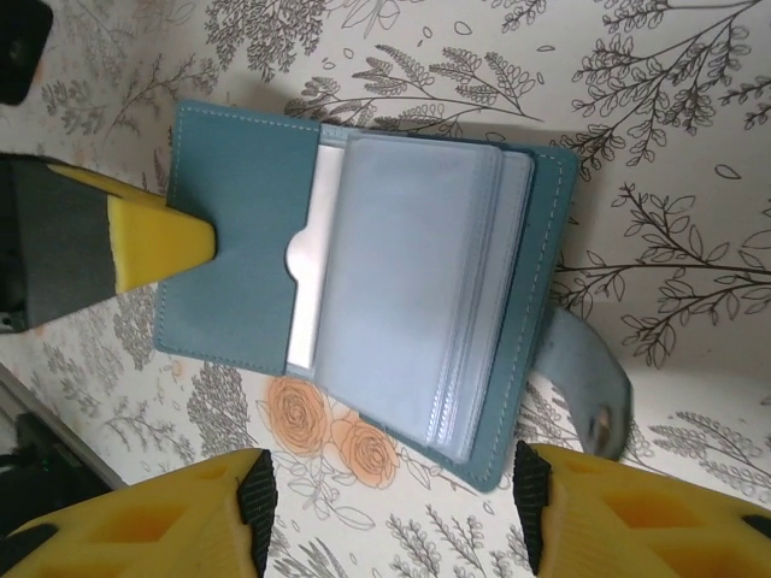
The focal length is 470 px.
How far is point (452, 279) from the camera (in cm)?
14.3
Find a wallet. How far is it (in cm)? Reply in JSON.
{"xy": [378, 271], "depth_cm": 16.2}
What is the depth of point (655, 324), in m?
0.122
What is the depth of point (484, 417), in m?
0.140
